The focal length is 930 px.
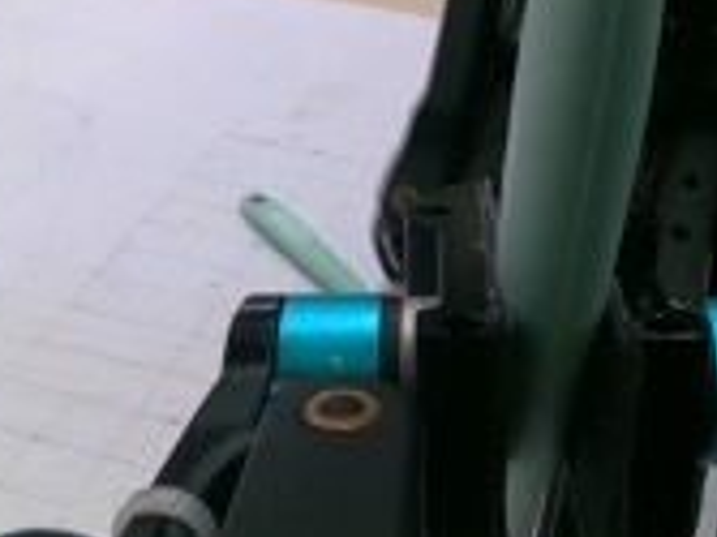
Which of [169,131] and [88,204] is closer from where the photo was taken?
[88,204]

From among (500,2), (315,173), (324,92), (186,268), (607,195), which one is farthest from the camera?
(324,92)

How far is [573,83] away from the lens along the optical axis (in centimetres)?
7.4

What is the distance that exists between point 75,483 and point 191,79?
0.271 m

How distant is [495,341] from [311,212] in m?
0.323

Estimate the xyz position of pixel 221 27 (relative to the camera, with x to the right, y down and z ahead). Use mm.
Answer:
(-81, -144, 555)

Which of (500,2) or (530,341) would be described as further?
(500,2)

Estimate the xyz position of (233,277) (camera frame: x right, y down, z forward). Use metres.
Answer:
(-0.047, 0.003, 0.361)

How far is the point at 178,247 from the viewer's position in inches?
14.73

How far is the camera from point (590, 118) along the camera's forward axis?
0.245ft

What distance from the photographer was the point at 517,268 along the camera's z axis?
8.4 cm

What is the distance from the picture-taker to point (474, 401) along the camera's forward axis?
0.260 feet

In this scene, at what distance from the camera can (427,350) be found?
0.078 meters

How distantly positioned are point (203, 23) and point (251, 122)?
0.127 meters

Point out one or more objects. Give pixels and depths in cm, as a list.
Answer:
- mint-green blade (577, 27): 7.2 cm

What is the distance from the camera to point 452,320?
81mm

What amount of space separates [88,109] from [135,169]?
0.065 metres

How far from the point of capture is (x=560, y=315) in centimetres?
8.3
